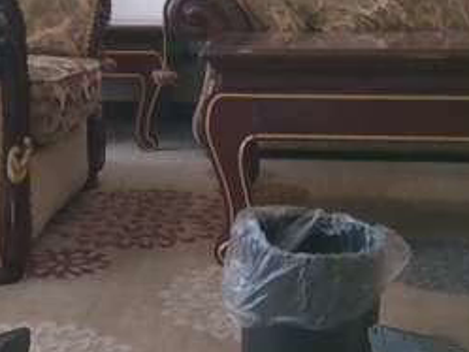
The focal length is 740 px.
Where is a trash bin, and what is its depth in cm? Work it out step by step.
Pixel: (309, 273)
Edge pixels: (223, 294), (375, 321)
Apparent span = sqrt((375 - 223)**2 + (321 - 294)**2) = 154 px
Actual span ~ 23.3 cm
Depth = focal length * actual span / apparent span = 740 * 23.3 / 154 = 112.0 cm
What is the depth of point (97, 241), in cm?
194.3
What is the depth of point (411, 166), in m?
2.746
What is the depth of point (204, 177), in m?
2.567
